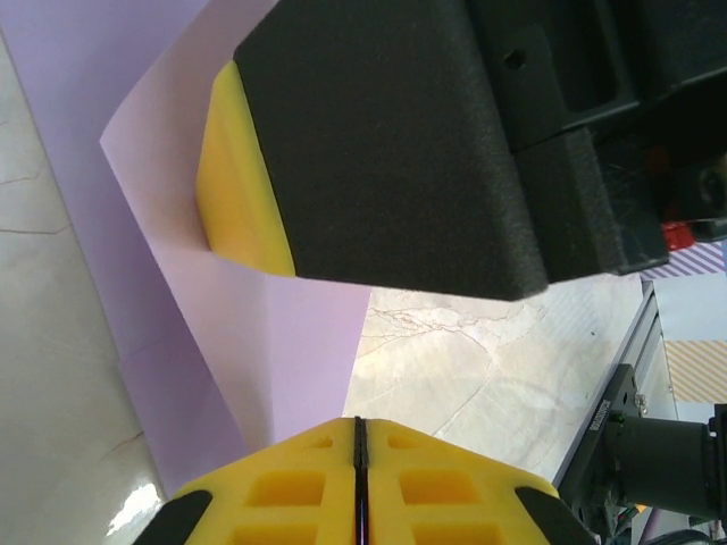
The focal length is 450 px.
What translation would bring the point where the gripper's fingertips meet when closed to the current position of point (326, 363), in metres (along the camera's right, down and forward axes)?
(-0.011, -0.005, 0.056)

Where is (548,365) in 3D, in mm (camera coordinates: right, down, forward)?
(124, 59, 289)

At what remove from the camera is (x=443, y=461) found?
0.071 metres

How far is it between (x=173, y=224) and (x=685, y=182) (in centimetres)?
10.6

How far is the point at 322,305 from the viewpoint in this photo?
149 mm

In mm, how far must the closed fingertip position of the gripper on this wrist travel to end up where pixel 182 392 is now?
49

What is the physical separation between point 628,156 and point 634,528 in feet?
1.352

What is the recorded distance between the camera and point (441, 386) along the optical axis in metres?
0.197

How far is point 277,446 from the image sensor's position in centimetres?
7.7

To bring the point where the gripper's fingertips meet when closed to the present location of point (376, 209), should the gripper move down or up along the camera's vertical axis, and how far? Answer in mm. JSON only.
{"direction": "up", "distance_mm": 44}

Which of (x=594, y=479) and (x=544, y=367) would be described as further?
(x=594, y=479)

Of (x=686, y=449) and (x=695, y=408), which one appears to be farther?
(x=695, y=408)

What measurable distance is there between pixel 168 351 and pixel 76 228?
35mm

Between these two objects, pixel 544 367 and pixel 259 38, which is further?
pixel 544 367

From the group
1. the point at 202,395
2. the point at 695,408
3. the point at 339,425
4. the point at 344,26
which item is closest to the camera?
the point at 344,26

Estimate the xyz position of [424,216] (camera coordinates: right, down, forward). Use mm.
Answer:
(9, -8, 62)

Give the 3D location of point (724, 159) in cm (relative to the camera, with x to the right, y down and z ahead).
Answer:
(5.1, -1.6, 6.2)

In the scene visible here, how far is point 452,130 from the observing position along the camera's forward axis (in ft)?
0.191

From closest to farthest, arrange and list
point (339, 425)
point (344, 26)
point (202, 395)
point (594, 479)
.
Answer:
point (344, 26), point (339, 425), point (202, 395), point (594, 479)

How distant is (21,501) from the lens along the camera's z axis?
87 millimetres

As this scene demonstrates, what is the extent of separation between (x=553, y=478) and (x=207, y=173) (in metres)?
0.286

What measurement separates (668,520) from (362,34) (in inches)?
21.59

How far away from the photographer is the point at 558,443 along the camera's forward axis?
288 mm

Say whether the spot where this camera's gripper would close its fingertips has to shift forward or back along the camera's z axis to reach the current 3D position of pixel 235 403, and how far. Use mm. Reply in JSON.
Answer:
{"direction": "forward", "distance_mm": 30}

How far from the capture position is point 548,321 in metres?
0.297

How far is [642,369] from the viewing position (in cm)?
46.6

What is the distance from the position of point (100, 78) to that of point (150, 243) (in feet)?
0.134
